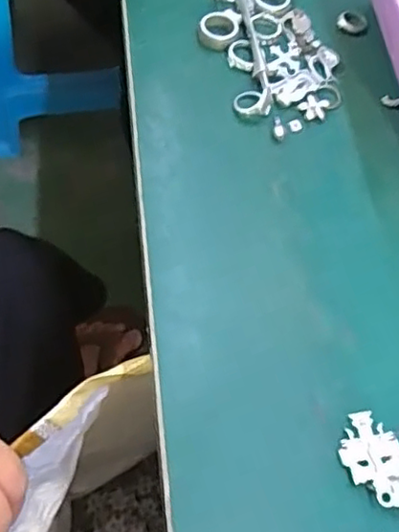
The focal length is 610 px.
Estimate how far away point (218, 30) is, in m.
0.401
